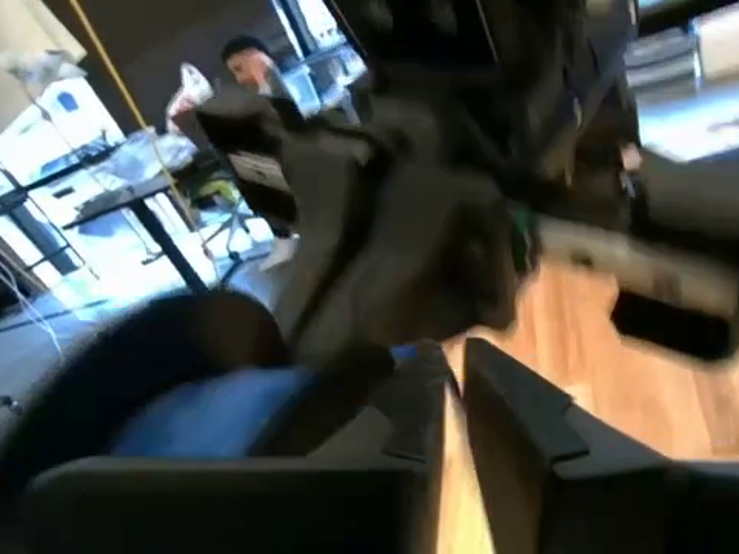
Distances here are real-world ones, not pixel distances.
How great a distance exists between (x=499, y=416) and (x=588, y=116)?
0.137m

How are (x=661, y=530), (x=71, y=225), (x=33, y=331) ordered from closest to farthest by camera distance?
1. (x=661, y=530)
2. (x=71, y=225)
3. (x=33, y=331)

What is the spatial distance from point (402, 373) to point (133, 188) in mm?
2728

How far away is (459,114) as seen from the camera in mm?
138

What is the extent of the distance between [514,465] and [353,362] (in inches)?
2.36

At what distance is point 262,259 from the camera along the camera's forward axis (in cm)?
329.5

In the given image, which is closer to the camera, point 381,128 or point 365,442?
point 365,442

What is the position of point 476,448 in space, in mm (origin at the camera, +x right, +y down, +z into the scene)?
(19, 31, 88)

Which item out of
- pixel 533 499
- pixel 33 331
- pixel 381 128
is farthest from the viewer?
pixel 33 331

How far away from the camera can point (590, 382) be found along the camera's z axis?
1.257ft

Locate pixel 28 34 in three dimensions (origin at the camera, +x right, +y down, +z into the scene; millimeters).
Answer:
(-2338, -1666, 3545)

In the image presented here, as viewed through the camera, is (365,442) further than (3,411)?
No

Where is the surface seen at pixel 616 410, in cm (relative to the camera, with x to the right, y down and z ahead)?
(18.1, 9.8, 35.4)

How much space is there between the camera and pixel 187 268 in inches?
122.76

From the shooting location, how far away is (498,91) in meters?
0.135

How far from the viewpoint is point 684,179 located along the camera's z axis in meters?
0.100

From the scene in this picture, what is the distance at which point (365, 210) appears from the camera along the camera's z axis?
0.458 feet

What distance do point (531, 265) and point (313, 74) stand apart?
243.6cm

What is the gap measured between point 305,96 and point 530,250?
231.0 cm

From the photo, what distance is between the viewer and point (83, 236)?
427.4 centimetres

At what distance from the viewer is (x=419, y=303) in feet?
0.431

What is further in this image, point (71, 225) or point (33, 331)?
point (33, 331)

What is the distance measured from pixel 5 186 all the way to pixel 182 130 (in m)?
2.516
